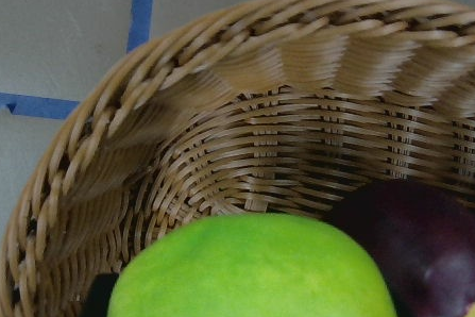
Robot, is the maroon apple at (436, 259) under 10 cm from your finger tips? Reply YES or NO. YES
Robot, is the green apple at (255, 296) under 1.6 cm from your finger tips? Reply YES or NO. NO
